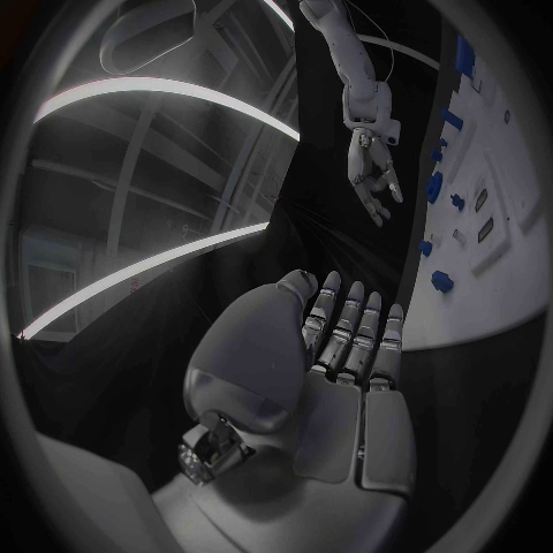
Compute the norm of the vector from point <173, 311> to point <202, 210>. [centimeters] 196.0 centimeters
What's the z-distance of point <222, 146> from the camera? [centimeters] 193.1 centimeters
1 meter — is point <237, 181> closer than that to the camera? Nope
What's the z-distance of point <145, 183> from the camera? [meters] 1.301 meters
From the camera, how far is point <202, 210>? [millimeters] 2167 millimeters
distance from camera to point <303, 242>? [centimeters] 111.5 centimeters
